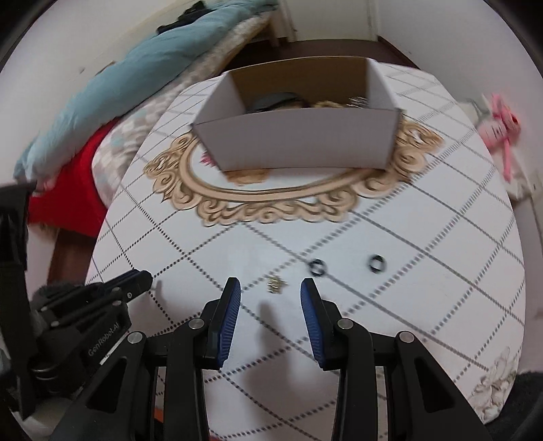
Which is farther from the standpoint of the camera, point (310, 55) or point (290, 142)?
point (310, 55)

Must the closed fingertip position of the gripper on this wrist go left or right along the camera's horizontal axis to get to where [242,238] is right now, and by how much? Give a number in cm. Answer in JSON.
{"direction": "left", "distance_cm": 2.6}

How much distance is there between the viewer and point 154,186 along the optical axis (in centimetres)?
24.6

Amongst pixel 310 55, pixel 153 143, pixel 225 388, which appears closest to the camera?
pixel 225 388

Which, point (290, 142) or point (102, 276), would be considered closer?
point (290, 142)

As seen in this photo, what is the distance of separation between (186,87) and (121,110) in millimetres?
189

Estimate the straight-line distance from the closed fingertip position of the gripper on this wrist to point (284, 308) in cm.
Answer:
3.1

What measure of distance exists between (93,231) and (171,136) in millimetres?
534

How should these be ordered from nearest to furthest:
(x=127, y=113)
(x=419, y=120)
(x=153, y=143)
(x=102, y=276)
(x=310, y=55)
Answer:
1. (x=419, y=120)
2. (x=102, y=276)
3. (x=153, y=143)
4. (x=127, y=113)
5. (x=310, y=55)

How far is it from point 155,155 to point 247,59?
1.836 metres

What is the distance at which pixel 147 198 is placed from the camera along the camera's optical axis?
241 mm

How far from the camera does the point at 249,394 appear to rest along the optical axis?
4.89 inches

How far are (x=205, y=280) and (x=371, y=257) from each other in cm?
13.9

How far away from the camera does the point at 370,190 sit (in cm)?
17.0

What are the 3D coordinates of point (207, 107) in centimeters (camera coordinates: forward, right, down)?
(17.6, -6.2, -12.2)

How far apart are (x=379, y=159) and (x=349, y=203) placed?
5.2 centimetres

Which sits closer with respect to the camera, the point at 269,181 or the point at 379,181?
the point at 379,181

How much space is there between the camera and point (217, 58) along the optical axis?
1.750 ft

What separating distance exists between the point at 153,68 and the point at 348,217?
1.804 feet

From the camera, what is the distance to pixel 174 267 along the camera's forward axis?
187mm

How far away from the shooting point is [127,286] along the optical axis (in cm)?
14.4

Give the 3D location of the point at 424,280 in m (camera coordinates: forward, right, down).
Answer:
(0.127, 0.120, 0.039)

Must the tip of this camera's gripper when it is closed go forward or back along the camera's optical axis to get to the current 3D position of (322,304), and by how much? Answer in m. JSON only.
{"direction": "back", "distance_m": 0.044}

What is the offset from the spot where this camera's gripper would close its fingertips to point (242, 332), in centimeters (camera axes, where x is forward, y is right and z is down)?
(1.8, -2.3, 4.3)

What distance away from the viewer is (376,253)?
14.7 centimetres

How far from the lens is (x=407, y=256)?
0.455 feet

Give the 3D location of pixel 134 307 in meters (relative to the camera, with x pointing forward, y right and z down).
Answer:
(0.179, -0.146, 0.083)
